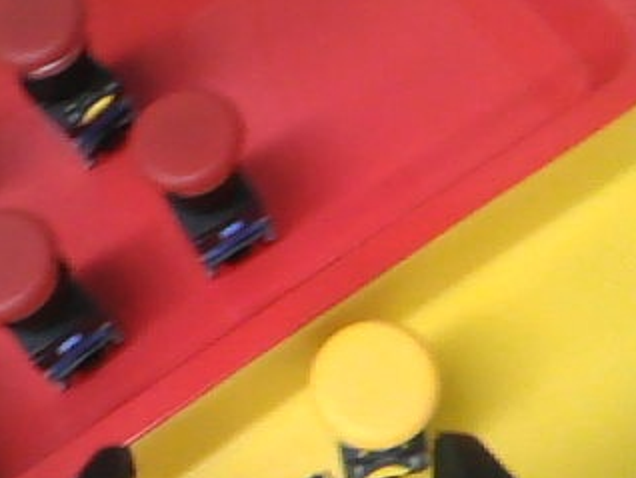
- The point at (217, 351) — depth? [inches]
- 13.4 inches
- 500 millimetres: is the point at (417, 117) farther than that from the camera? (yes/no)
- no
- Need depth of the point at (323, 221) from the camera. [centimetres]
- 39.1 centimetres
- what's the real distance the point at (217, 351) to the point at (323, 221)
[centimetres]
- 7.8 centimetres
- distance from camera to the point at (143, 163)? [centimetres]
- 32.1 centimetres
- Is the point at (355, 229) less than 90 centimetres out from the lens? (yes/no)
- yes
